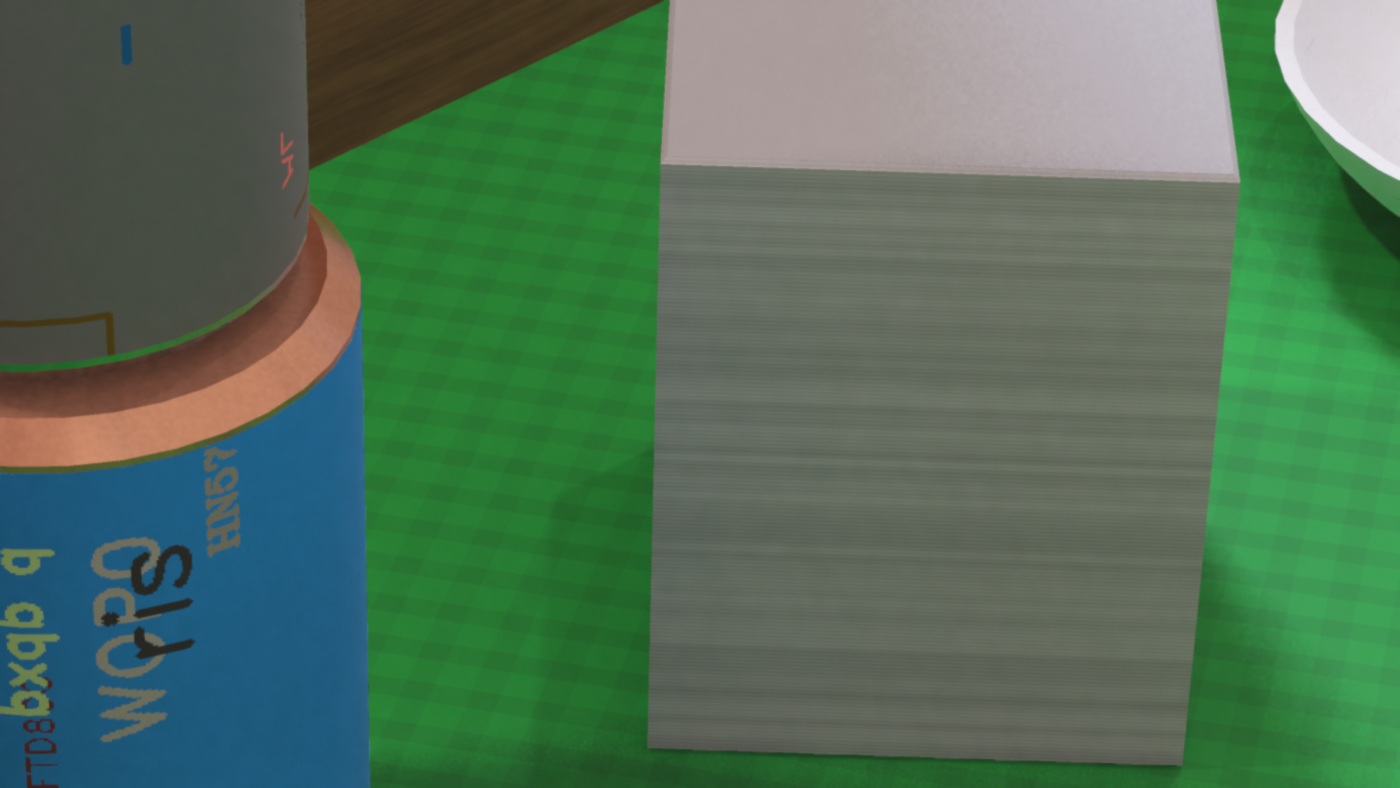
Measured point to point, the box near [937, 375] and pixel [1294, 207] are 180 mm apart.
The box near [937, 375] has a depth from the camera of 659 mm.
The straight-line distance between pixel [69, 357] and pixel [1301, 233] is 305 mm.
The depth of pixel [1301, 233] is 817 mm.
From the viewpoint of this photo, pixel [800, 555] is 676 mm away.
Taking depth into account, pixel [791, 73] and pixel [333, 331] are 99 mm apart.
